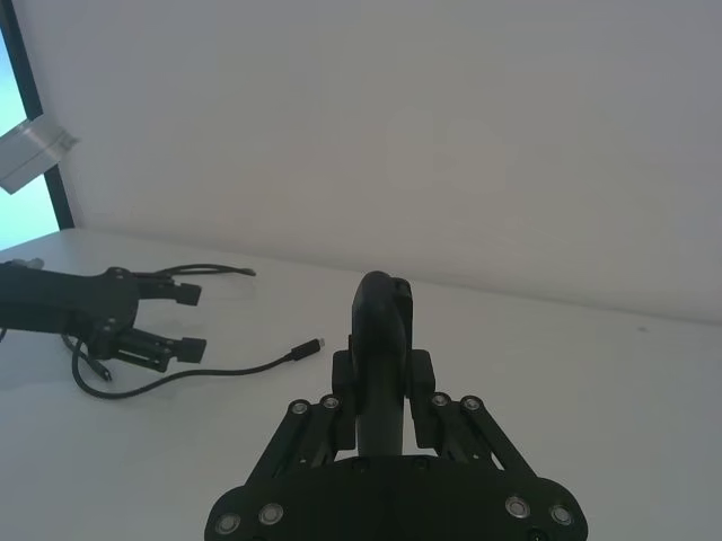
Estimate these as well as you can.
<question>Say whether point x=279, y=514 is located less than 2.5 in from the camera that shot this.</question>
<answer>nope</answer>
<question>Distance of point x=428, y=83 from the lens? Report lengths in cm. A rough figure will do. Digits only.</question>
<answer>56</answer>
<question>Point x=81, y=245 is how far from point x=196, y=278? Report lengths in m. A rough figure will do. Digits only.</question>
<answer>0.29</answer>
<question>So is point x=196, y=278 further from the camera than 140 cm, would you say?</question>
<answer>nope</answer>
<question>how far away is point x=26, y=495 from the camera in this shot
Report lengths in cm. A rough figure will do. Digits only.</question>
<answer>33</answer>
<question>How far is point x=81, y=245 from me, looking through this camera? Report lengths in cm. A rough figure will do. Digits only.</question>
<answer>76</answer>
